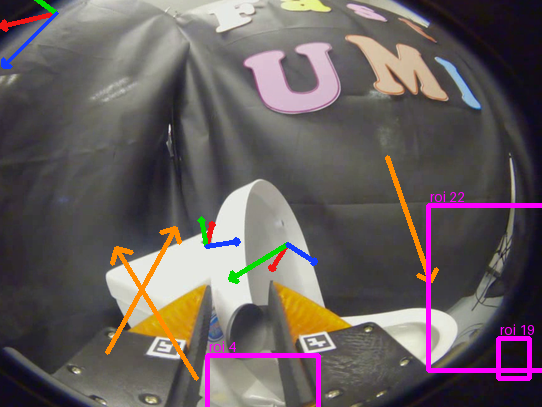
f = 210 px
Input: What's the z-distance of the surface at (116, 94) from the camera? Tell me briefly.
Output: Somewhere near 13.9 in.
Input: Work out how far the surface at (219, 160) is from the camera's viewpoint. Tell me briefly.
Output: I'd estimate 24.7 in.
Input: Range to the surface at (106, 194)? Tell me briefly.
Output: The depth is 14.2 in.
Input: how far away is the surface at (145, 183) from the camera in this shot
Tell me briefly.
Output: That's 18.0 in.
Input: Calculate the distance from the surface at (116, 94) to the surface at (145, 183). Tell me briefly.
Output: Straight line: 12.2 in.
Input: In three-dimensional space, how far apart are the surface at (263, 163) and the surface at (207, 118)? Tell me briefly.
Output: 9.9 in
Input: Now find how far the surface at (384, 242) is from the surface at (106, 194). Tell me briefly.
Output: About 31.3 in, straight-line.
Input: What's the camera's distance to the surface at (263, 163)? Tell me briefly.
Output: About 25.7 in.
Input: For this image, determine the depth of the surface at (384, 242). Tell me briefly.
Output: About 22.8 in from the camera.
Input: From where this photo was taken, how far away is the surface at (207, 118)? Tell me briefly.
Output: Around 23.5 in.
